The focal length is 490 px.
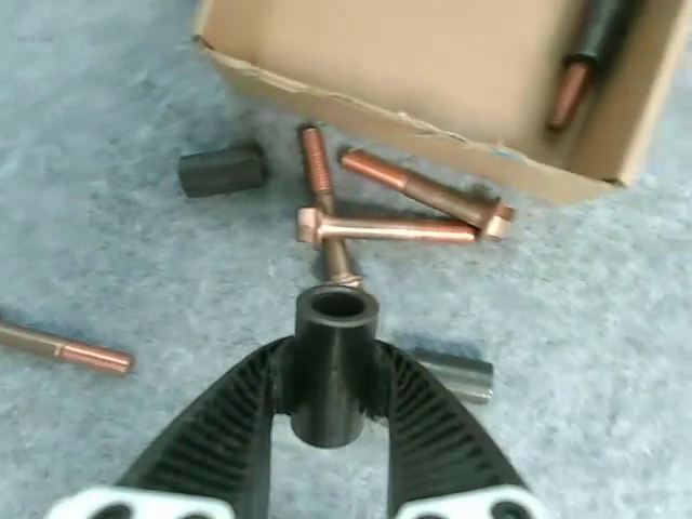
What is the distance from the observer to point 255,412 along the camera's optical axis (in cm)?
9.6

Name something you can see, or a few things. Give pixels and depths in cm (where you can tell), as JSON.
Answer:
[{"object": "box floor", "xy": [357, 44], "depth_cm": 21.3}, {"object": "silver-grey sleeve", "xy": [455, 372], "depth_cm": 19.9}, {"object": "black sleeve", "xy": [336, 314]}]

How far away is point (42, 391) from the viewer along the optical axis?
0.712 ft

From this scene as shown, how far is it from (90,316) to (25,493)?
0.09m

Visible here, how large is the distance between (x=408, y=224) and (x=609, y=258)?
0.291 feet

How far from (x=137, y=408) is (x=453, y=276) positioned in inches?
5.92

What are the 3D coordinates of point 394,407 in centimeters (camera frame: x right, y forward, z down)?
(0.7, 10.1, 3.1)

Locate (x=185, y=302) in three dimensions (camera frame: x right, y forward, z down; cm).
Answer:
(-7.7, 21.6, 1.9)

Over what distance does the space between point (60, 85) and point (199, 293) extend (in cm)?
11.2

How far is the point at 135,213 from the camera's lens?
217 mm

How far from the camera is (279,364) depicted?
11.2 centimetres

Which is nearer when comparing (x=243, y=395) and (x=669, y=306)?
(x=243, y=395)

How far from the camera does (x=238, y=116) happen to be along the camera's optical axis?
21.6 cm

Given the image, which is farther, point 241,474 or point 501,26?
point 501,26

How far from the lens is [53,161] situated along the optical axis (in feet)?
0.72

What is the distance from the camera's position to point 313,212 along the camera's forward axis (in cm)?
19.1

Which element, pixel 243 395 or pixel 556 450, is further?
pixel 556 450

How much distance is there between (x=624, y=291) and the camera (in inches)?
8.29
